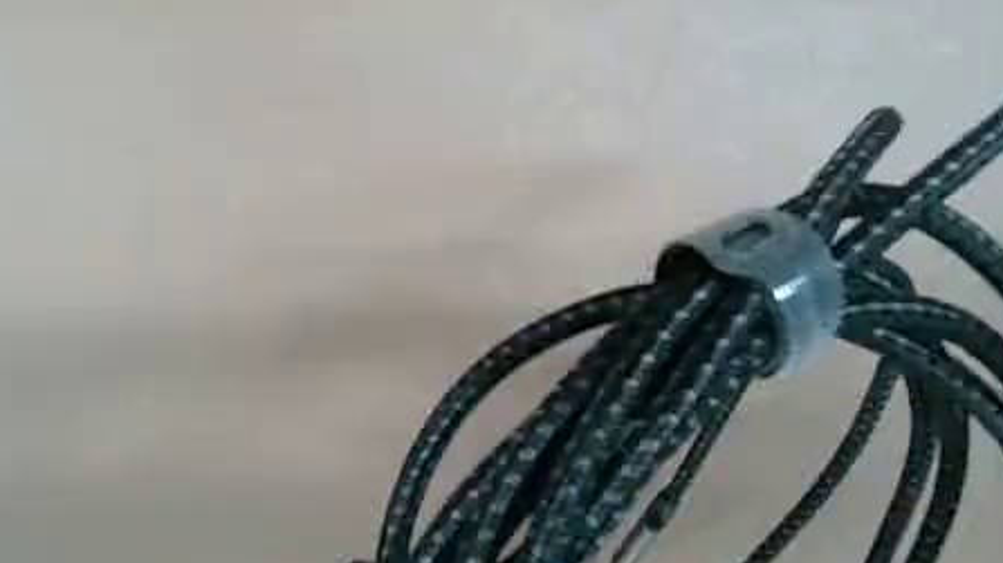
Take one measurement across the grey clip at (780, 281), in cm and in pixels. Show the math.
Actual span ≈ 2.3 cm
Edge pixels: (732, 216), (825, 340)
Span in the image = sqrt((825 - 732)^2 + (340 - 216)^2) = 155 px
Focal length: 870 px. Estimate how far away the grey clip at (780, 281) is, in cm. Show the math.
Distance from the camera = focal length * actual span / span in the image = 870 * 2.3 / 155 = 12.9 cm
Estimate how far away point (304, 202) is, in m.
0.306
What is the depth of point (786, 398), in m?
0.335
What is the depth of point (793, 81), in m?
0.319
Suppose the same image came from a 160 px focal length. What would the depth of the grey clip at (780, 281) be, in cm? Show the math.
Distance from the camera = focal length * actual span / span in the image = 160 * 2.3 / 155 = 2.4 cm
